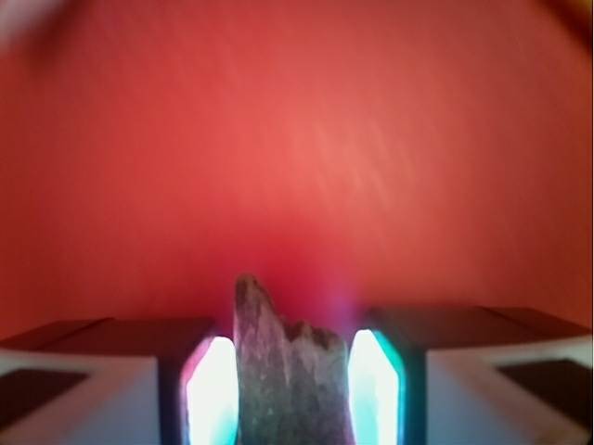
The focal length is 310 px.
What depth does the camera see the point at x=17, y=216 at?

8.8 centimetres.

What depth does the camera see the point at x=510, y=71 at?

7.6 centimetres.

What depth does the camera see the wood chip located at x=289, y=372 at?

7.1 centimetres.

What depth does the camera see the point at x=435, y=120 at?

7.8 centimetres.

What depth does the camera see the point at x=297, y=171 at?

8.1 centimetres.

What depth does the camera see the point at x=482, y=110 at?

7.7 centimetres.

